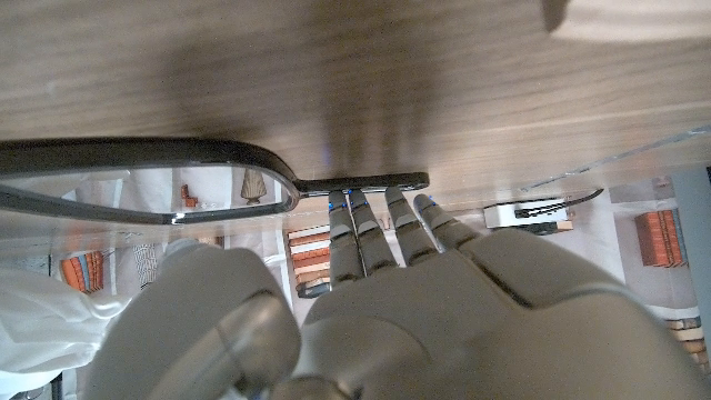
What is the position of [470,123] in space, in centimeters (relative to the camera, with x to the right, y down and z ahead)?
(5.5, -3.5, 11.3)

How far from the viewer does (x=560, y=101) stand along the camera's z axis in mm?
101

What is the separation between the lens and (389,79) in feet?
0.246

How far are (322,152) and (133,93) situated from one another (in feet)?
0.240

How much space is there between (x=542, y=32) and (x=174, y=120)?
0.368 ft

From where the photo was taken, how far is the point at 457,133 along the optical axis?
0.402 ft

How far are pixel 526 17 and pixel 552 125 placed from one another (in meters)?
0.091

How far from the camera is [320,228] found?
0.646 meters

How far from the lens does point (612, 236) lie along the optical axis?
53.8 centimetres

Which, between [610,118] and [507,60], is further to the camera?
[610,118]

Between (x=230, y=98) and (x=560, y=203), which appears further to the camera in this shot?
(x=560, y=203)

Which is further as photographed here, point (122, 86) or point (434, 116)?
point (434, 116)

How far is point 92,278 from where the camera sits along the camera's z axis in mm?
726

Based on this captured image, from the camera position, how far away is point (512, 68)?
7.6 centimetres

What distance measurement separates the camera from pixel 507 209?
1.763 ft

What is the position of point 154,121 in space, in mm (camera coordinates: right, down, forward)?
(-66, -27, 84)

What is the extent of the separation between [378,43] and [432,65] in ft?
0.064

